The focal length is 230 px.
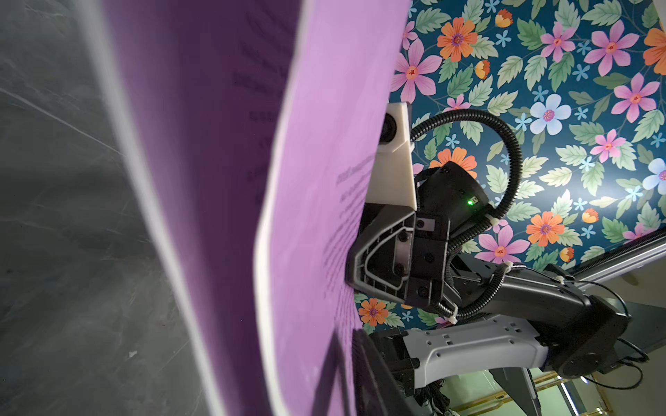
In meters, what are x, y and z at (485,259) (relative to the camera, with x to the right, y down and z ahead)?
(0.463, 0.133, 0.657)

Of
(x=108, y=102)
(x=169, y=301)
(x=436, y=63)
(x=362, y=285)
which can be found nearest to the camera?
(x=362, y=285)

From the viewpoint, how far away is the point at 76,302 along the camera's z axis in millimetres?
169

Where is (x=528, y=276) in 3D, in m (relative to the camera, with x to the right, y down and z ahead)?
(0.264, 0.080, 0.295)

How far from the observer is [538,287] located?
28.5cm

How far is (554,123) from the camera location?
561 millimetres

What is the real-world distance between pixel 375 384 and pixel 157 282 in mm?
245

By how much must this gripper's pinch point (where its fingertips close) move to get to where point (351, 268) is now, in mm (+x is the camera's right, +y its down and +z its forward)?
(15, -22, 25)

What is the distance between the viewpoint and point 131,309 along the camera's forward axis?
199 mm

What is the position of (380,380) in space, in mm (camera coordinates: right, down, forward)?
(17, 46, 67)

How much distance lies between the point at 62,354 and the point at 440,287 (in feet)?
0.85

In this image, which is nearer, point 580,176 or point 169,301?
point 169,301

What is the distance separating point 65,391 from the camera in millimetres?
144

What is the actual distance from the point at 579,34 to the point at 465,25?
24.4 cm

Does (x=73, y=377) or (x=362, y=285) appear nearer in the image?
(x=362, y=285)

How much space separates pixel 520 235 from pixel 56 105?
0.91 meters

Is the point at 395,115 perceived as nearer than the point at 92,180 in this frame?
Yes

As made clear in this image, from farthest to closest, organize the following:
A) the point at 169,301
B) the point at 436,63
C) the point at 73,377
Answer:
the point at 436,63 → the point at 169,301 → the point at 73,377

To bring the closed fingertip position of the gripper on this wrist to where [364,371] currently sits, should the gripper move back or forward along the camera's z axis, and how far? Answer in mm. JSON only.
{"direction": "back", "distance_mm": 21}

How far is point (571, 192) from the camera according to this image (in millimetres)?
591

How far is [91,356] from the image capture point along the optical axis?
0.535 feet

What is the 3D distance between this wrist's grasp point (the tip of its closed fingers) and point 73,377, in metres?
0.18

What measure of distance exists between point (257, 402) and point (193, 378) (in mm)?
215

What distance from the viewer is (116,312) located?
18.8 cm

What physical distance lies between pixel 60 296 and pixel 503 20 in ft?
2.75

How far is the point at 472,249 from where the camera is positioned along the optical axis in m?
0.65

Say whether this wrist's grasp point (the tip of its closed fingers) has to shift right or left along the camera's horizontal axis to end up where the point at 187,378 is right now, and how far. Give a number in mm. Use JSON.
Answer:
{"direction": "left", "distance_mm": 124}
